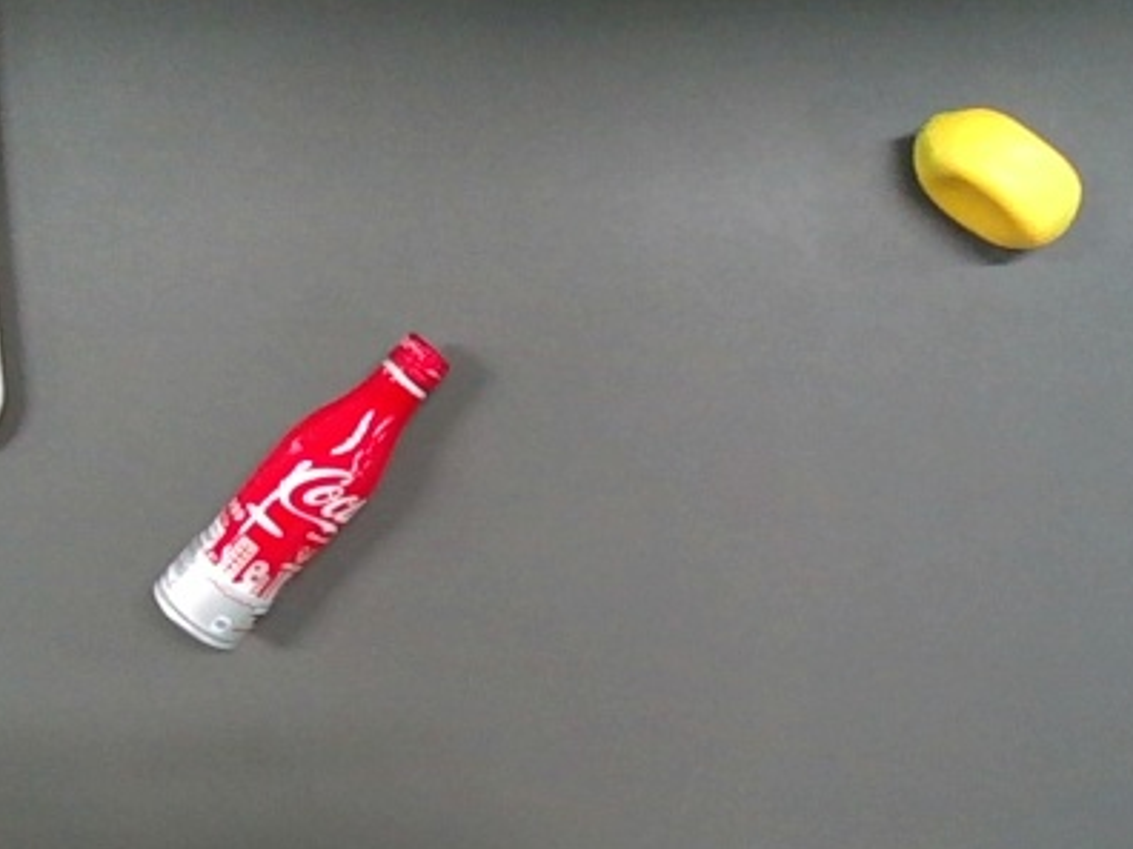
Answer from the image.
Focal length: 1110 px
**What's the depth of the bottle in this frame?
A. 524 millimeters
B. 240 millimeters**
A.

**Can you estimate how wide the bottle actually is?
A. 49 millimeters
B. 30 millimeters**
A.

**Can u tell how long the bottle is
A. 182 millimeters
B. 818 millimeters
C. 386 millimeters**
A.

